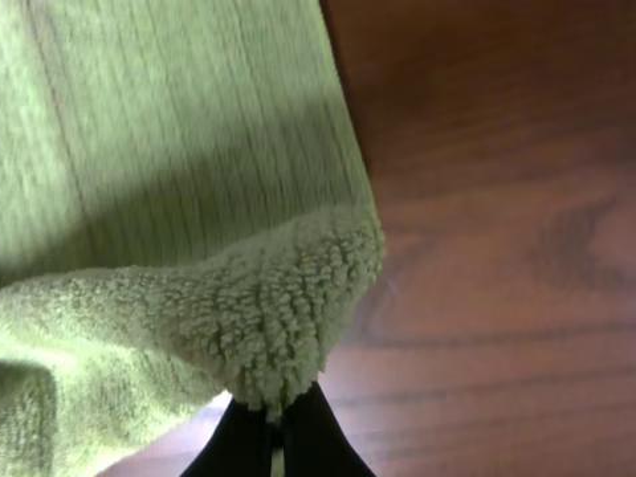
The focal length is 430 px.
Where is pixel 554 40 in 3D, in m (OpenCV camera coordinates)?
(0.096, -0.081, 0.185)

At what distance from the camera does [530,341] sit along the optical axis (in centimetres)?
19.8

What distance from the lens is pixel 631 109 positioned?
7.40 inches

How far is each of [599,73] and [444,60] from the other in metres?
0.06

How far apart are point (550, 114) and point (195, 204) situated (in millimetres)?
155

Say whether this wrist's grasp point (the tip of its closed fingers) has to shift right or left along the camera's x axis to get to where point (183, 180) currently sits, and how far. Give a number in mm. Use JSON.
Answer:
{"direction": "left", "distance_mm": 50}

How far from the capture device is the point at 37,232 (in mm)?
189

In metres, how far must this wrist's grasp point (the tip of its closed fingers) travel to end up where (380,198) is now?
0.12

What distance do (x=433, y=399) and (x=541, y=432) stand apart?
49mm

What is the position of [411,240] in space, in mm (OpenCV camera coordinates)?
(40, 1, 193)

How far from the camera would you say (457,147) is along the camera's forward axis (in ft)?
0.62

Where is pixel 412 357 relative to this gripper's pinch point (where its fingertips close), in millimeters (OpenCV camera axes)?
(52, 19, 103)

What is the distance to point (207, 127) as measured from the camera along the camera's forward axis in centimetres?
18.6

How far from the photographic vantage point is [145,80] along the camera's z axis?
0.18 metres

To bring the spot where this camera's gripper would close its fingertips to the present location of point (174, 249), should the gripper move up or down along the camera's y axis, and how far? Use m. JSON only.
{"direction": "up", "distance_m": 0.029}

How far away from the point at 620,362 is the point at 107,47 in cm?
26.1

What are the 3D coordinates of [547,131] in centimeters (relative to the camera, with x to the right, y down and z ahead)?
(9.5, -4.5, 18.9)

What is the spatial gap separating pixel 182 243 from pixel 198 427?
8.8 centimetres

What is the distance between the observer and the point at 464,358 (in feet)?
0.65

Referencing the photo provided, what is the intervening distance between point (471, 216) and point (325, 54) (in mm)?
93

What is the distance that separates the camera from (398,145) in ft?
0.62

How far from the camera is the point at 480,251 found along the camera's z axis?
19.3 cm

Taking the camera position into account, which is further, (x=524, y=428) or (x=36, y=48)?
(x=524, y=428)
